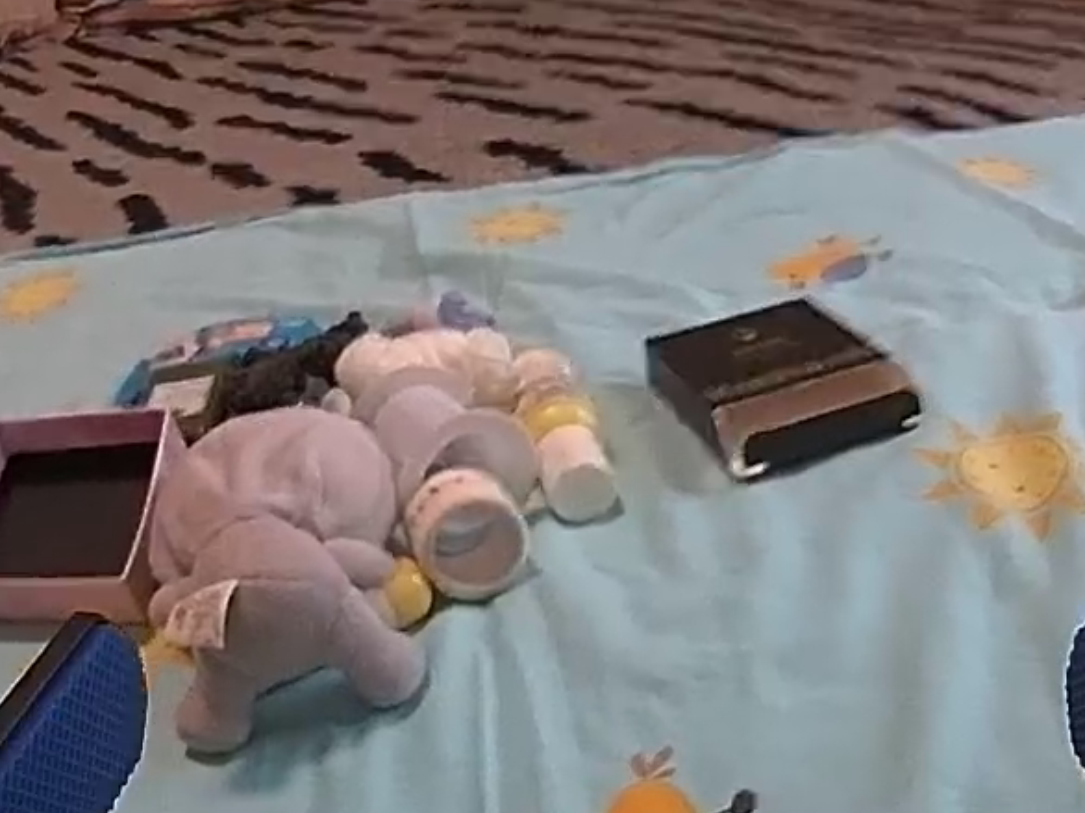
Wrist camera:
* **the white roll located at [473, 537] real width:** 0.03 metres
* **the pink box located at [56, 519] to the white roll located at [473, 537] straight line:** 0.15 metres
* **the small bottle located at [574, 454] camera distance:** 0.37 metres
* **the white roll located at [473, 537] camera depth:** 0.33 metres
